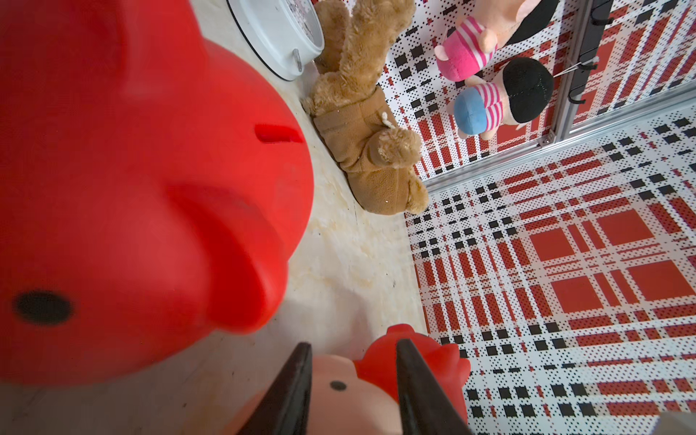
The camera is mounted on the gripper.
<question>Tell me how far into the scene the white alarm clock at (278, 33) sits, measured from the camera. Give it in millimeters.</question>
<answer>Close to 263 mm.</answer>
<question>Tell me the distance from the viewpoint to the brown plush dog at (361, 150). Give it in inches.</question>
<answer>It's roughly 13.4 in from the lens.</answer>
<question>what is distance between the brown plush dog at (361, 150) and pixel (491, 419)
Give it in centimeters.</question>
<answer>63.3 cm</answer>
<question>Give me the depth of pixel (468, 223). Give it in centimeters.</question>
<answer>About 74.1 cm from the camera.</answer>
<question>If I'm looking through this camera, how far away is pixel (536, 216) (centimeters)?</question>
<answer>It's about 66.0 cm away.</answer>
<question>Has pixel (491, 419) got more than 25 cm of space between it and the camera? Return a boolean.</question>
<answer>true</answer>
